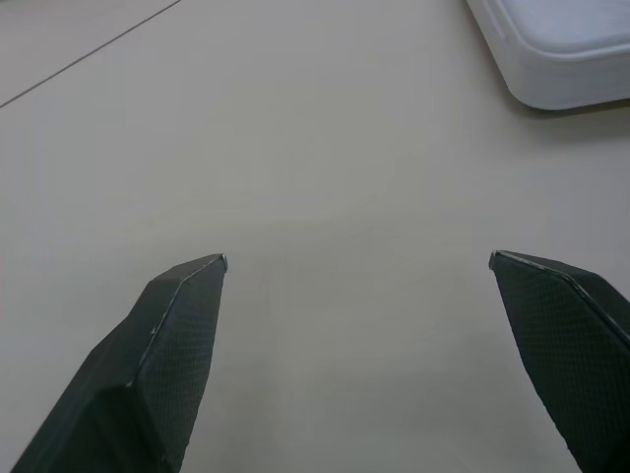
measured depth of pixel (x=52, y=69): 23.7 centimetres.
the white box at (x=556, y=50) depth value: 12.2 centimetres.
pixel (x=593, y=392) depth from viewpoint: 6.4 centimetres.
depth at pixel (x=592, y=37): 11.9 centimetres.
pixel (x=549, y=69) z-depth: 12.6 centimetres.
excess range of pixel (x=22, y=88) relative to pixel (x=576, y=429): 16.5 centimetres.
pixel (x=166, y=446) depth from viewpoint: 6.2 centimetres.
